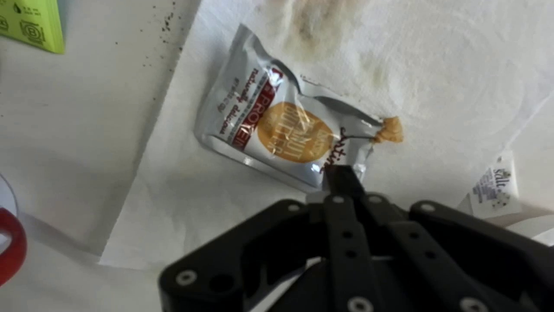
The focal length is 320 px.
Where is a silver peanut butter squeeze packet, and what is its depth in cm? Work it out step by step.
Pixel: (275, 121)
Edges: (216, 80), (365, 170)
Size in pixels = √((365 − 216)² + (170 − 80)²) = 174 px
Physical size ≈ 9.9 cm
Depth = focal length × physical size ÷ size in pixels = 320 × 9.9 ÷ 174 = 18.2 cm
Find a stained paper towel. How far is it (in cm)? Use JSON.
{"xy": [443, 63], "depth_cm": 16.8}
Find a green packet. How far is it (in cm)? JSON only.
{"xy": [29, 16], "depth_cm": 17.1}
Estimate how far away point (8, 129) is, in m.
0.204
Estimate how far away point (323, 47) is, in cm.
17.0
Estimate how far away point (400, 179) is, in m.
0.187
